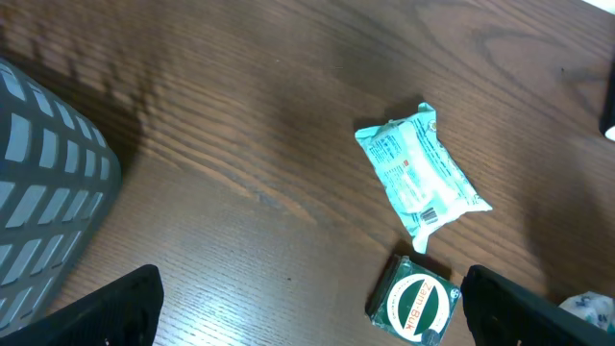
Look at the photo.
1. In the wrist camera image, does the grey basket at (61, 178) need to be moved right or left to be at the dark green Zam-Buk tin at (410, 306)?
right
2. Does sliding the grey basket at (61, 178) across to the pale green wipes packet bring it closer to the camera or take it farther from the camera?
farther
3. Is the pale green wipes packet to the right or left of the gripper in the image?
right
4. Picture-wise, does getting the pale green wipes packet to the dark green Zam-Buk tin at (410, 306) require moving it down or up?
down
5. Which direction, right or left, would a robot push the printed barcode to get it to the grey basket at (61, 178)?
left
